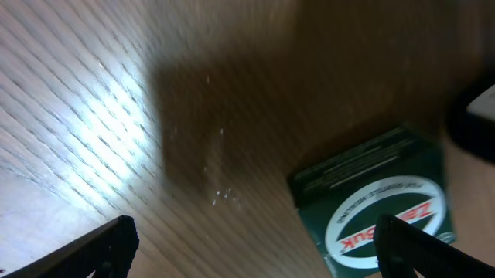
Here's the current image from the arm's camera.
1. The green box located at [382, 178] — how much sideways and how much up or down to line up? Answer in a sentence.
The gripper is lined up with the green box once it moves 56mm right and 12mm up.
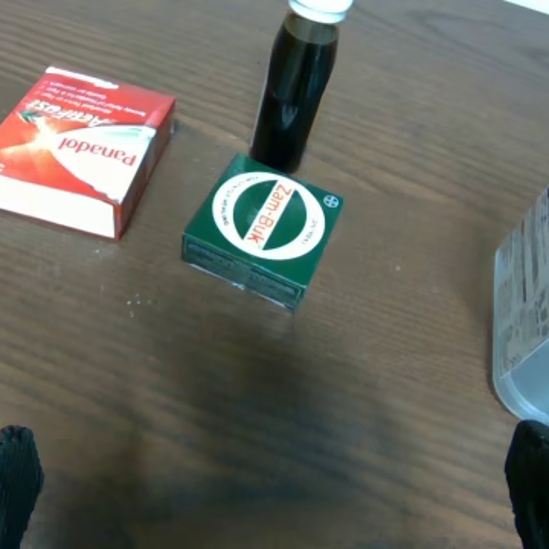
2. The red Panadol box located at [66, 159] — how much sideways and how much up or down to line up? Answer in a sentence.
The gripper is lined up with the red Panadol box located at [66, 159] once it moves 92mm left and 19mm up.
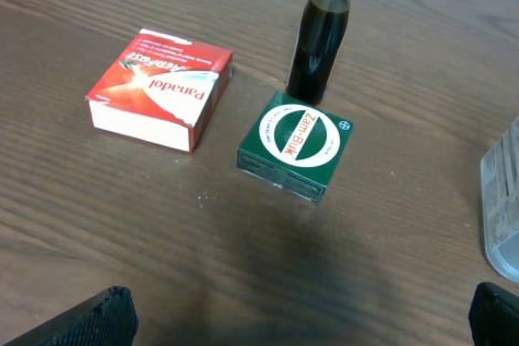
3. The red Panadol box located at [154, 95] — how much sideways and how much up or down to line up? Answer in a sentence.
The gripper is lined up with the red Panadol box located at [154, 95] once it moves 92mm left and 19mm up.
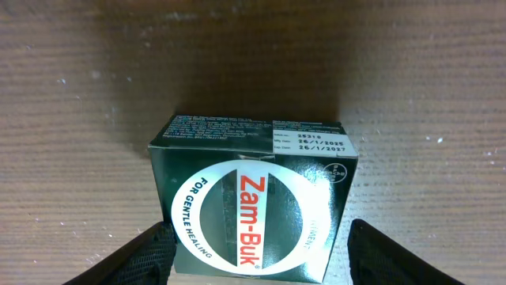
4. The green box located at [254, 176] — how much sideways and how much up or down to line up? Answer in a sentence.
The gripper is lined up with the green box once it moves 1mm right and 29mm up.
